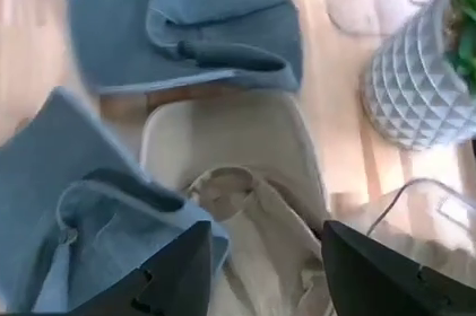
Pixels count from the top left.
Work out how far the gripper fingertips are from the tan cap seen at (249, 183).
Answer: 22.2 centimeters
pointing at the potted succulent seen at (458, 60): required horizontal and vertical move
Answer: right by 15.9 centimeters and up by 3.8 centimeters
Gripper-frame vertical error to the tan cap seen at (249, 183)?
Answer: down by 7.0 centimeters
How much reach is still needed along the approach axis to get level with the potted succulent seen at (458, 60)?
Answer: 19.6 centimeters
